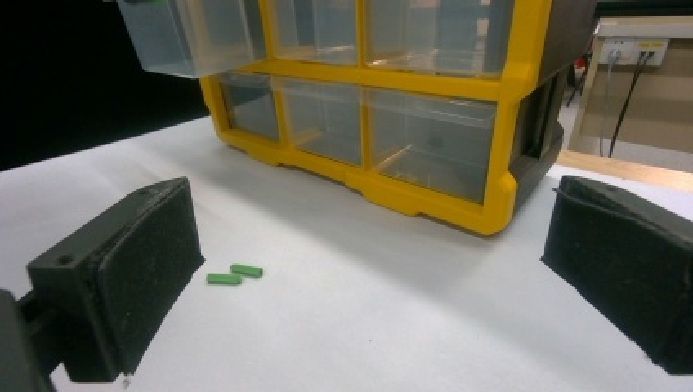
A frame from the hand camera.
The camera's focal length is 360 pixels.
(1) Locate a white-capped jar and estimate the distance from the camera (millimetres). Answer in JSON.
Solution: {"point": null, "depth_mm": null}
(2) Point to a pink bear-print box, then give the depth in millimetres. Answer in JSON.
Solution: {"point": null, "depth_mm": null}
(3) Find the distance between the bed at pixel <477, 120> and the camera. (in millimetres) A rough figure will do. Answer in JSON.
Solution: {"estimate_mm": null}
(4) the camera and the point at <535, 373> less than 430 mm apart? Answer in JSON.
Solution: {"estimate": true}
